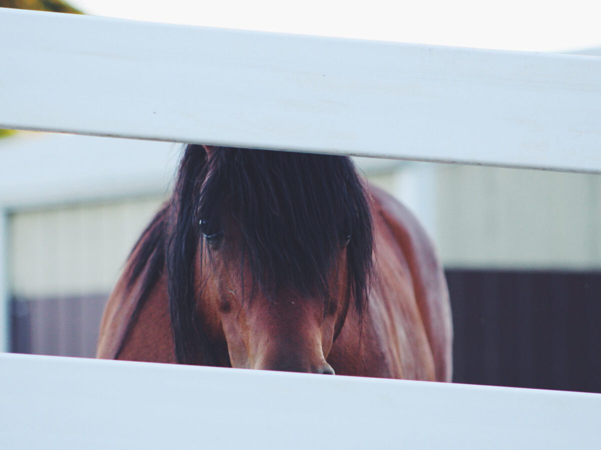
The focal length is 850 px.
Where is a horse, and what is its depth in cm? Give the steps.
Pixel: (281, 274)
Edges: (128, 259), (448, 293)
Span in the image = √((448 - 128)² + (293 - 259)²) = 322 px
Real span ≈ 56.0 cm
Distance from the camera = focal length × real span / span in the image = 850 × 56.0 / 322 = 147.8 cm
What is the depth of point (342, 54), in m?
1.099
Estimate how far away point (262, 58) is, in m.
1.095
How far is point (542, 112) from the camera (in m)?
1.102
